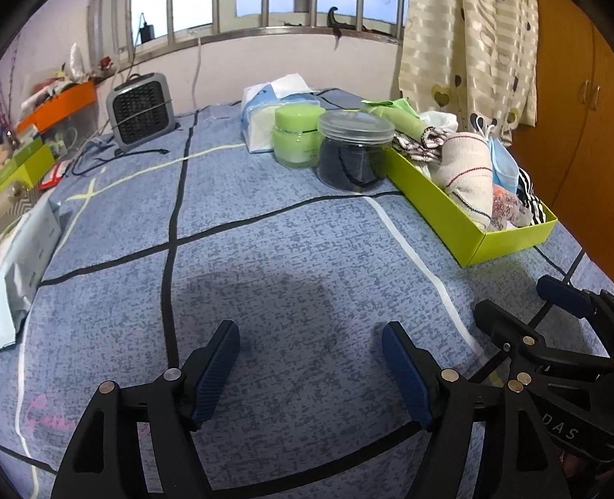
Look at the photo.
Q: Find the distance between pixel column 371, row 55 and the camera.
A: Around 56.7 centimetres.
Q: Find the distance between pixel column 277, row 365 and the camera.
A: Around 10.4 centimetres.
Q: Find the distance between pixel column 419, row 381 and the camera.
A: Around 6.6 centimetres.
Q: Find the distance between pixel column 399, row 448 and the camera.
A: Around 7.3 centimetres.
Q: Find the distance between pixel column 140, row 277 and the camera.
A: Around 14.0 centimetres.
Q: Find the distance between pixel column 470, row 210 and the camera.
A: Around 14.2 centimetres.
